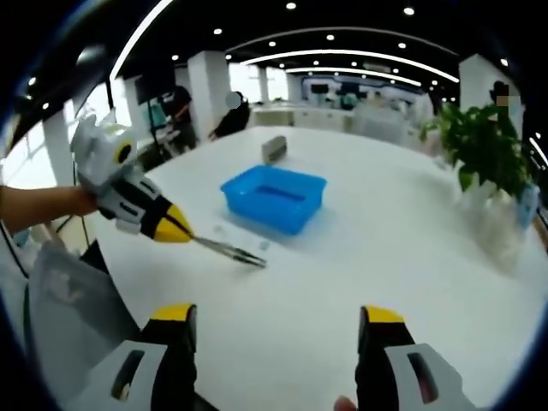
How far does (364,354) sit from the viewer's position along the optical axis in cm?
6.6

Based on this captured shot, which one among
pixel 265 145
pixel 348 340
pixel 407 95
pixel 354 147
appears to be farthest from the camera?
pixel 407 95

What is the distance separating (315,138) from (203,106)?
354.3cm

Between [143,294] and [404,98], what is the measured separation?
5.68 metres

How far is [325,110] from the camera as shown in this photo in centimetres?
232.4

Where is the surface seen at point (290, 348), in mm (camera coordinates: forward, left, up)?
(153, -15, -140)

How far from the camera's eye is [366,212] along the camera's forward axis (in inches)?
13.11

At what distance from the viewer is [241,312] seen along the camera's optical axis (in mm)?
192

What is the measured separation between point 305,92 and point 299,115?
10.402 feet

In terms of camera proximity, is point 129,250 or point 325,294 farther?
point 129,250

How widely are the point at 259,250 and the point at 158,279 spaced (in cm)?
17.0

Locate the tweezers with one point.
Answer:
(227, 249)

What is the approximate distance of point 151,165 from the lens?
1.69m

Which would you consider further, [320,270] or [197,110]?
[197,110]

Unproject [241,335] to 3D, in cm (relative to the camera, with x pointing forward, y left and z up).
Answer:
(16.8, 3.9, -13.3)

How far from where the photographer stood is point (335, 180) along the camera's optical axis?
0.45 metres

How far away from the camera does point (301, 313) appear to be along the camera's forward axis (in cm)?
18.7

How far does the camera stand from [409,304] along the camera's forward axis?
0.17 meters
